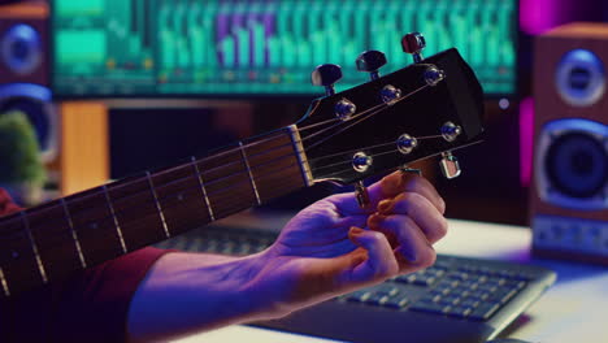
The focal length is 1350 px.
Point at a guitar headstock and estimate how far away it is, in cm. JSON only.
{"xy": [392, 116], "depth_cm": 123.6}
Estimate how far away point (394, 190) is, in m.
1.238
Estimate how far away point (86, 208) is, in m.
1.291
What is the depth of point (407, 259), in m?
1.205
